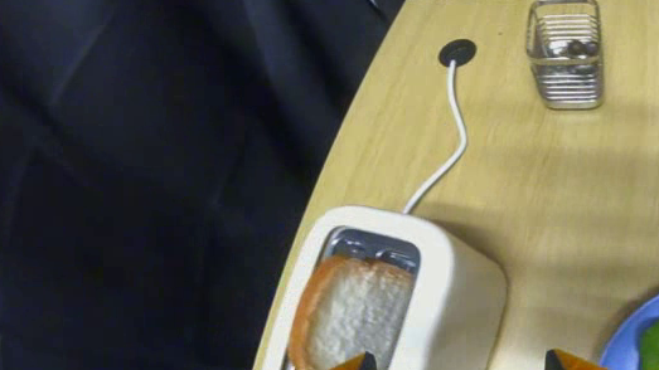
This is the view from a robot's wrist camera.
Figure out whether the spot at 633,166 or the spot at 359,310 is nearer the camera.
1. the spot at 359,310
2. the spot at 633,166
1. the spot at 359,310
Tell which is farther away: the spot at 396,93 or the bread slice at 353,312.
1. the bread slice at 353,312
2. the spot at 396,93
2. the spot at 396,93
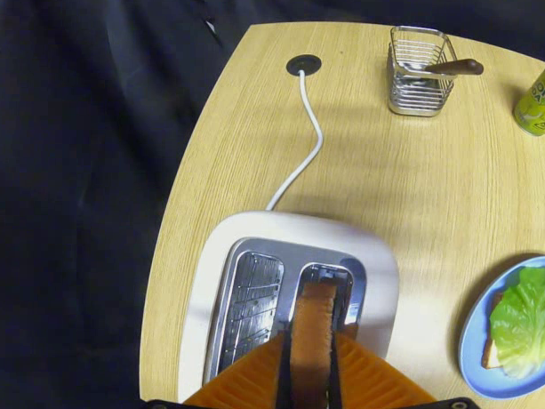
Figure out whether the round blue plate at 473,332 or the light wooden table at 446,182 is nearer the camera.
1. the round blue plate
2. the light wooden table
1. the round blue plate
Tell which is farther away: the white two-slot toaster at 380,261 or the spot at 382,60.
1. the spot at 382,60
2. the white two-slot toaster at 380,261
1. the spot at 382,60
